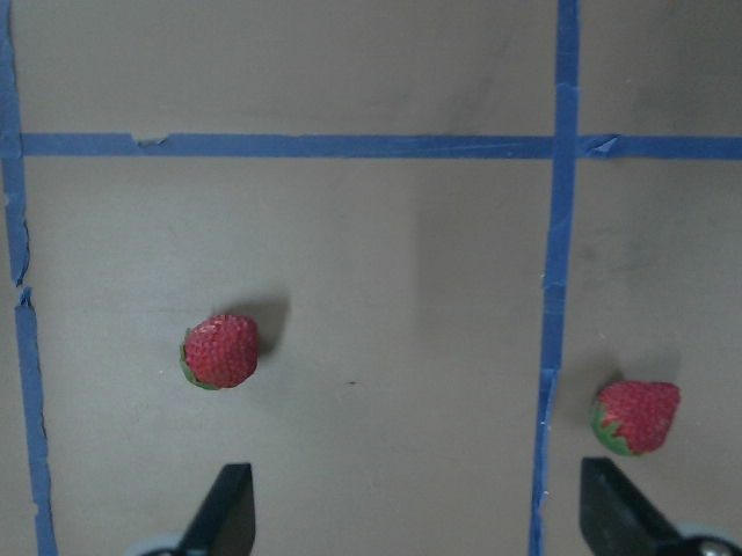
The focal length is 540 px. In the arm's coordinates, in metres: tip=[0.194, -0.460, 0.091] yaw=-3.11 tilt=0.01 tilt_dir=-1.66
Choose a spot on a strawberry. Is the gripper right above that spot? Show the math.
Strawberry: pixel (632, 414)
Where the gripper would land: (400, 383)
Offset right in the image ~ 0.097 m
Offset up in the image ~ -0.007 m
Image right, in the arm's axes = (cos(yaw), sin(yaw)) = (cos(-3.11), sin(-3.11)) = (-1.000, -0.032)
Image up, in the arm's axes = (-sin(yaw), cos(yaw)) = (0.032, -1.000)
Move = offset right * image right + offset up * image up = 0.097 * (-1.000, -0.032) + (-0.007) * (0.032, -1.000) = (-0.097, 0.004) m
Target = tip + move = (0.194, -0.460) + (-0.097, 0.004) = (0.097, -0.456) m
Length of the move = sqrt((-0.097)**2 + 0.004**2) = 0.097 m
Lined up (within 0.02 m)? 0.097 >= 0.02, so no
